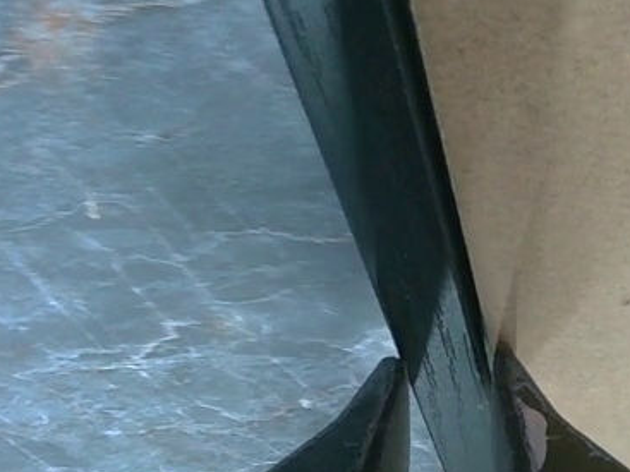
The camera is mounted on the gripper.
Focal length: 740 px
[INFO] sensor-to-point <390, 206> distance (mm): 125
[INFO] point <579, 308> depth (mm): 136
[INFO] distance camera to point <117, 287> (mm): 168
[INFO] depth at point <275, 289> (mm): 158
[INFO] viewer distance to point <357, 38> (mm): 105
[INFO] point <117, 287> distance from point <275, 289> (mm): 35
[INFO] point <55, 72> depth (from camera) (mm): 128
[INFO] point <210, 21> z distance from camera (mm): 115
